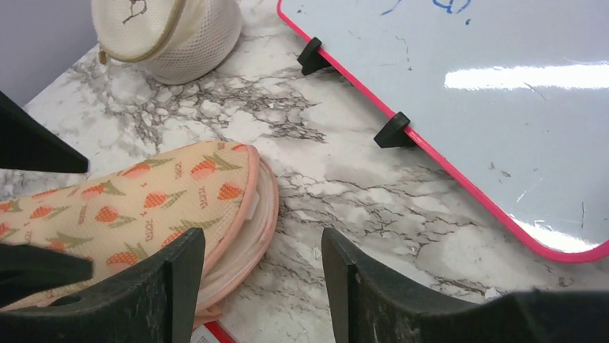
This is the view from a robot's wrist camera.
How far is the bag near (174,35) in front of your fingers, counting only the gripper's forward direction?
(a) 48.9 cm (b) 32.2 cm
b

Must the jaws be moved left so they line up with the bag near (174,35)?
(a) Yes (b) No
a

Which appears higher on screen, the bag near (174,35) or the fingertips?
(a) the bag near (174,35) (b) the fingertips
a

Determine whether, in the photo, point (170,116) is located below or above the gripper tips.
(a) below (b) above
b

